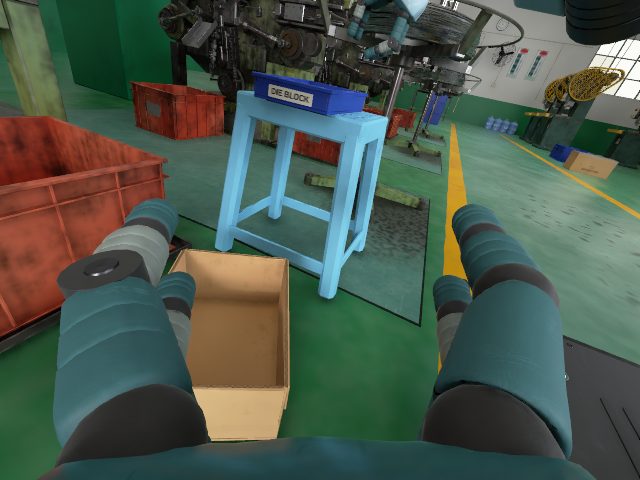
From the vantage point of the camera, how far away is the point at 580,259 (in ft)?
4.318

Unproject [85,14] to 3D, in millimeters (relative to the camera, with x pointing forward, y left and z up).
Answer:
(2278, 1932, 1857)

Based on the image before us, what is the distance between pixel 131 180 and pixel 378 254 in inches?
29.67

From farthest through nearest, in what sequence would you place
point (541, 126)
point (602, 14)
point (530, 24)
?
point (530, 24)
point (541, 126)
point (602, 14)

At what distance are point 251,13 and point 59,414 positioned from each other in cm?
241.8

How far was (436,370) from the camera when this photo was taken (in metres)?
0.612

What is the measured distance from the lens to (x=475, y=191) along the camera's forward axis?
205.0 cm

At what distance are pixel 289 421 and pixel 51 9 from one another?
734.9cm

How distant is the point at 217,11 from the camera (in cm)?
189.3

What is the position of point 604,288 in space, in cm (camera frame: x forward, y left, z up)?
(110.6, -113.8, -19.4)

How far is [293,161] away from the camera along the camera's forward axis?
70.86 inches

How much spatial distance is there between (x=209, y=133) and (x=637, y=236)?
9.761ft

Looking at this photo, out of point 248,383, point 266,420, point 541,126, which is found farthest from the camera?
point 541,126

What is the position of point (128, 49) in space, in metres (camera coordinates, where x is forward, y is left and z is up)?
(2.310, 1.599, 1.591)

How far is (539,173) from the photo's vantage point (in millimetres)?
3440

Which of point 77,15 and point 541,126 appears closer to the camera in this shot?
point 77,15

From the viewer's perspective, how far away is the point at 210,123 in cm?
189.8

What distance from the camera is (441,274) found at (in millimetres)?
961

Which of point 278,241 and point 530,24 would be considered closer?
point 278,241

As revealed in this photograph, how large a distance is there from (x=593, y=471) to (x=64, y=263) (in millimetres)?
820

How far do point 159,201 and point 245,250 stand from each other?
77.1 cm

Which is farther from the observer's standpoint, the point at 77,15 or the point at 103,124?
the point at 77,15

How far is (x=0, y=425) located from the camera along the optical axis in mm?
390
